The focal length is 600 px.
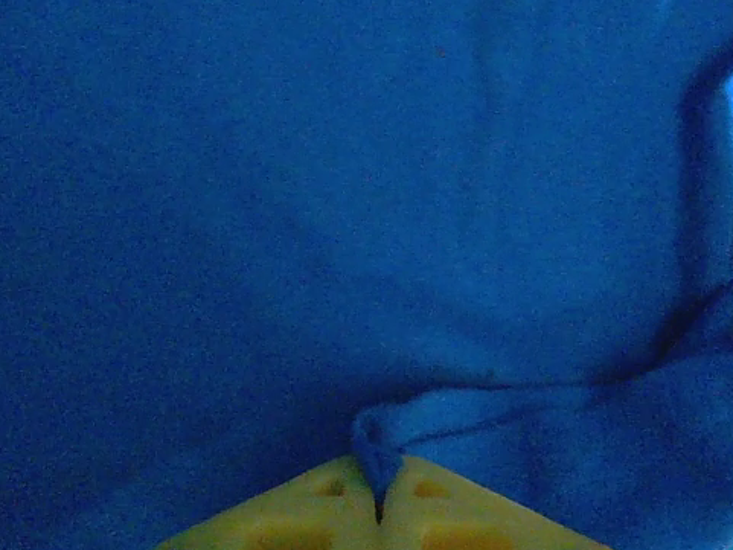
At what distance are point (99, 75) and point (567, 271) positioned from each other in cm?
10.8

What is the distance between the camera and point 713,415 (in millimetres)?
147

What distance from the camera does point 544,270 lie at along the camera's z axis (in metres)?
0.14

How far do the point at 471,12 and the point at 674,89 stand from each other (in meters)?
0.07

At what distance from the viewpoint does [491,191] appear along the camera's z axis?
0.420 ft

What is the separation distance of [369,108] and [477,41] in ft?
0.10

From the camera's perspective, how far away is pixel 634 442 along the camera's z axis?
142 mm

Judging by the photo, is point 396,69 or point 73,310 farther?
point 396,69

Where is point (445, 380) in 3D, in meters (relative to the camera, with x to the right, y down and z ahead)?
(0.017, 0.022, 0.127)

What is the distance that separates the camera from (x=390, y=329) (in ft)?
0.39

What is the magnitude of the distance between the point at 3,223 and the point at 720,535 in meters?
0.15

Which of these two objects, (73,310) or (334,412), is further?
(334,412)

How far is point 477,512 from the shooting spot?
0.07m

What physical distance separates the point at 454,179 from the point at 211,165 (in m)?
0.05

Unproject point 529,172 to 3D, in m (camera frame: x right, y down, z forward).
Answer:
(0.037, -0.023, 0.133)

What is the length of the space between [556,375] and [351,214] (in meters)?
0.07

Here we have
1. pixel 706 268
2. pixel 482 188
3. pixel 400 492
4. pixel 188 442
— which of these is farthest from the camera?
pixel 706 268

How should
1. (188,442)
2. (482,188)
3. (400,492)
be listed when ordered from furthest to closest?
(482,188), (188,442), (400,492)

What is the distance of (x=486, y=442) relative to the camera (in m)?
0.13

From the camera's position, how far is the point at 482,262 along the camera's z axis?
0.422ft

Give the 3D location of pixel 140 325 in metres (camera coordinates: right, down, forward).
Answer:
(-0.036, 0.008, 0.096)

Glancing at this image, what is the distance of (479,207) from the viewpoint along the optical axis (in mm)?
127

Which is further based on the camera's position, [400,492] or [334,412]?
[334,412]
